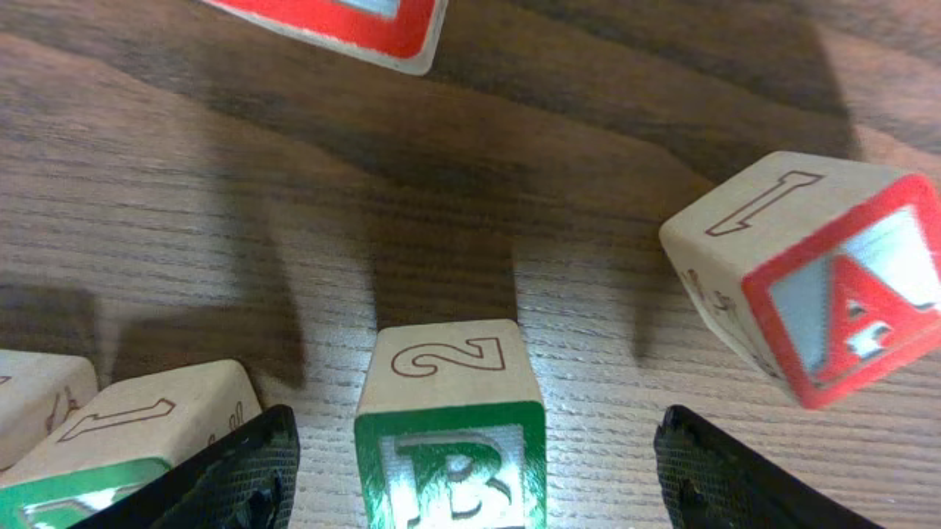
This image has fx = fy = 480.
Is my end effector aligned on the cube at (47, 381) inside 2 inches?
no
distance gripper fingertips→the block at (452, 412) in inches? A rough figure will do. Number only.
1
